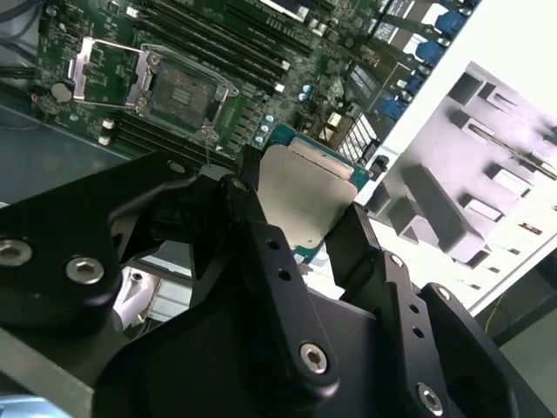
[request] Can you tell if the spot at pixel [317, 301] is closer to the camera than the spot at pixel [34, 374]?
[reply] no
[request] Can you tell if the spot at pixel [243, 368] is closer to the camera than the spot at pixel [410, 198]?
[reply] yes
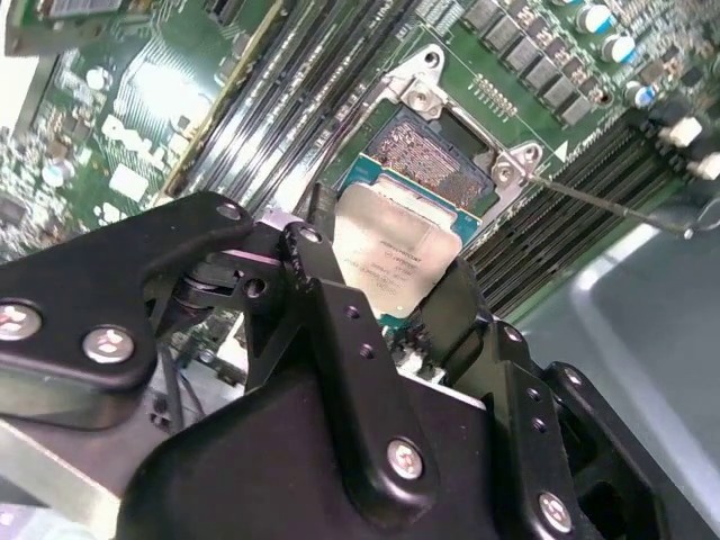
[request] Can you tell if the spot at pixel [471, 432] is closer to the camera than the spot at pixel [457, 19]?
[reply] yes
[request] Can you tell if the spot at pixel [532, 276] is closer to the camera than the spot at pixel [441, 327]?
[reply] no
